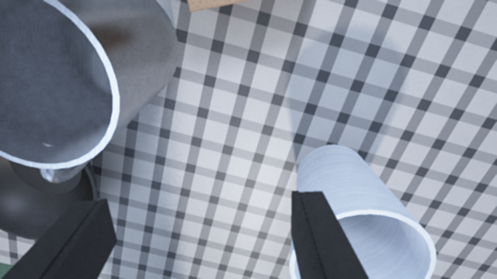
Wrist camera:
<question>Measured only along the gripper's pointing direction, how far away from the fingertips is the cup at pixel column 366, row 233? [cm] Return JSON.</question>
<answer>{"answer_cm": 12.8}</answer>
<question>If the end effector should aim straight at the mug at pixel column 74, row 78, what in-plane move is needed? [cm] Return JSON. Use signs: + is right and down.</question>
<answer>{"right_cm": -12.0, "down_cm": -0.4}</answer>
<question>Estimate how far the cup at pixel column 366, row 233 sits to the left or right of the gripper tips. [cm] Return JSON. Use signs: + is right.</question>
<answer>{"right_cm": 11.2}</answer>
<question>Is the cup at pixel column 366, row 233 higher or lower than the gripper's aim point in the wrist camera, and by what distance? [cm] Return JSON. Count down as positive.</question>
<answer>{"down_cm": 11.3}</answer>
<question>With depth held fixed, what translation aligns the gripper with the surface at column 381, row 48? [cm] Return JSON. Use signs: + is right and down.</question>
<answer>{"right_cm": 11.9, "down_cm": -2.8}</answer>
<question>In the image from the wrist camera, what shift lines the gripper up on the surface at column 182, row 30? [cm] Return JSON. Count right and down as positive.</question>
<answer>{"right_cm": -3.3, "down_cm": -4.0}</answer>
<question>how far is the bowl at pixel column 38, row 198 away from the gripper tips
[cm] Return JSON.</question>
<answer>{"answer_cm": 29.5}</answer>
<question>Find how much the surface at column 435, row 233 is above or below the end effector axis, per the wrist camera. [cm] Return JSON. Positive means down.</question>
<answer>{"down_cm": 15.1}</answer>
